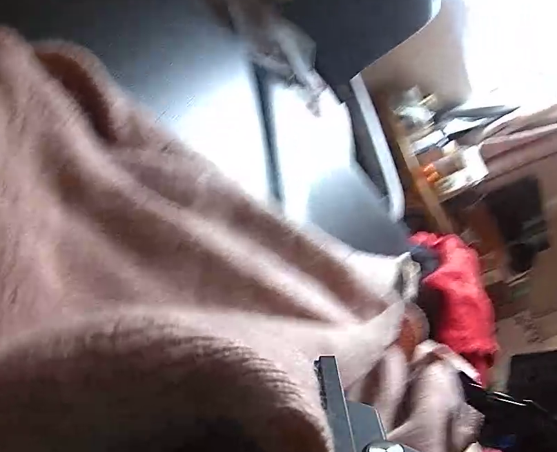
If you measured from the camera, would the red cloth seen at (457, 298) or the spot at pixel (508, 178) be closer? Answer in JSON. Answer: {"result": "red cloth seen at (457, 298)"}
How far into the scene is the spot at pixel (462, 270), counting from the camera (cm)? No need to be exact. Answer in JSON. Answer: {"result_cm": 70}
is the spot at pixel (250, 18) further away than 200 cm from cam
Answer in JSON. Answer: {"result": false}
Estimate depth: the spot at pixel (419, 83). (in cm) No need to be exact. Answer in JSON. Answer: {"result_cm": 155}
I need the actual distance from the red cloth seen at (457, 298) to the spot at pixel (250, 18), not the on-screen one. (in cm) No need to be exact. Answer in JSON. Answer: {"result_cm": 60}
